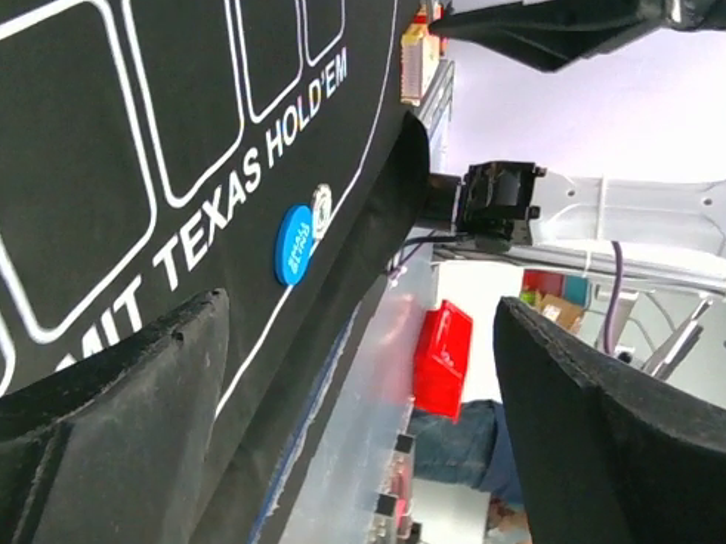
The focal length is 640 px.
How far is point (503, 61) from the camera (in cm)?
89.7
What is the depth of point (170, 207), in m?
0.258
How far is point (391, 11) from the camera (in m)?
0.548
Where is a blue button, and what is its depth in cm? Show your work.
Location: (293, 246)
Edges: (284, 284), (304, 206)
Size in the image = sqrt((304 - 284)**2 + (284 - 206)**2) = 81 px
Actual size ~ 5.0 cm
Depth = focal length * actual size / size in the image = 640 * 5.0 / 81 = 39.5 cm
